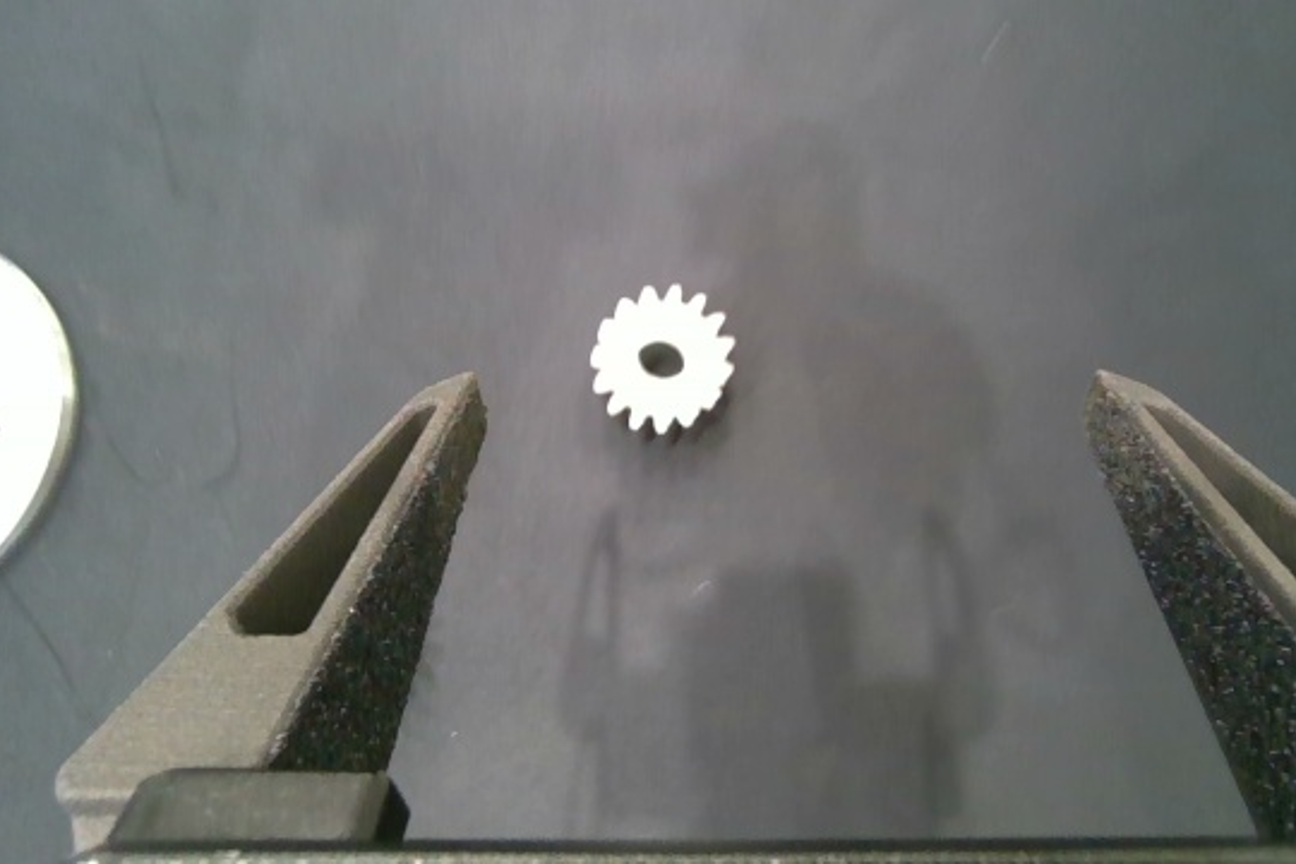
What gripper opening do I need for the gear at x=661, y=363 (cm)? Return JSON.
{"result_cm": 4.2}

